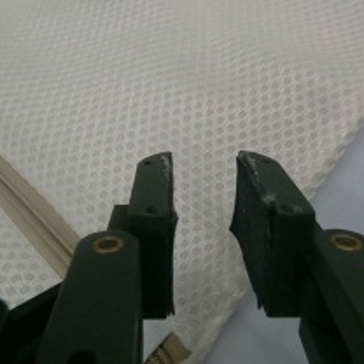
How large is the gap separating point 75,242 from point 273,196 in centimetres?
7.0

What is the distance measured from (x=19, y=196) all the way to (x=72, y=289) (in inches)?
3.62

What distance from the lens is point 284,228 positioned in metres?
0.072

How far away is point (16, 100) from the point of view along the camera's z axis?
0.557ft

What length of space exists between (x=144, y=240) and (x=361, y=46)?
133 mm

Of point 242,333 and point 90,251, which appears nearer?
point 90,251

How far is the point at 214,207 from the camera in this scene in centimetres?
12.1

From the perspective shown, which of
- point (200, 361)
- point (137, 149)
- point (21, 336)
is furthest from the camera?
point (137, 149)

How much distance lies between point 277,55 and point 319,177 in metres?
0.062

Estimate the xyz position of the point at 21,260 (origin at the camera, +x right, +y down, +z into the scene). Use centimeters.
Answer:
(-5.2, 2.5, 12.3)

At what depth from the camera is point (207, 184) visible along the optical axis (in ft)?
0.417

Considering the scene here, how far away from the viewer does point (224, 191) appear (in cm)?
12.4

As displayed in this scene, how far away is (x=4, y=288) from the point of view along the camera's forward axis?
0.118m

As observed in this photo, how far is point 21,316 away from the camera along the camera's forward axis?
6.1 cm

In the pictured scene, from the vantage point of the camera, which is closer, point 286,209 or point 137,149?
point 286,209

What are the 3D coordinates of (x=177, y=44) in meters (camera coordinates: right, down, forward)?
(-0.002, -0.063, 0.172)

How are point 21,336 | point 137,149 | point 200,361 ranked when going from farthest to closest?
point 137,149 → point 200,361 → point 21,336

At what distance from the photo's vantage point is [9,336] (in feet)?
0.190

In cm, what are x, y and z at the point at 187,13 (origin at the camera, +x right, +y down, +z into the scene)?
(0.3, -8.1, 18.1)

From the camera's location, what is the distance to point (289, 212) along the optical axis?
0.073 m

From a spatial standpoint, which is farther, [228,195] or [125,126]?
[125,126]

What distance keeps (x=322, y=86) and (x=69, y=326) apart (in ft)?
0.418

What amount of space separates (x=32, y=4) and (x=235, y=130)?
0.142 metres
